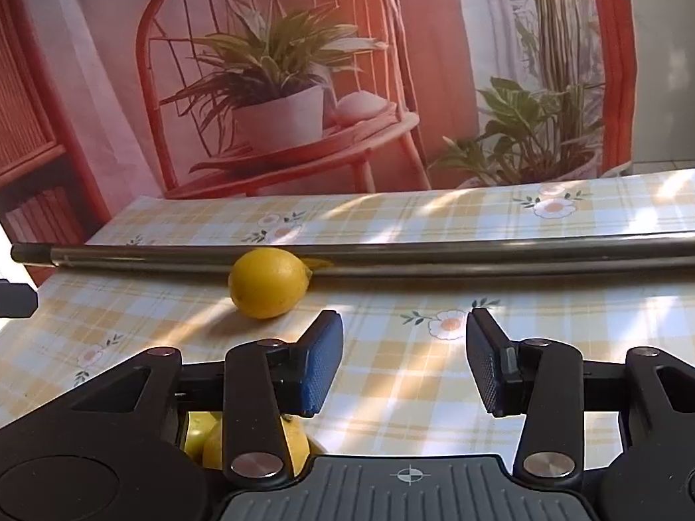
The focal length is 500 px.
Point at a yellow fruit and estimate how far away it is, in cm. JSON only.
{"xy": [266, 280], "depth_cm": 35.5}
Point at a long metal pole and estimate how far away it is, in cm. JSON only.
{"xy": [546, 256], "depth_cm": 34.5}
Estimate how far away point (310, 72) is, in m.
0.715
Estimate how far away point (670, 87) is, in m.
1.247
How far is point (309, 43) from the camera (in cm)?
69.7
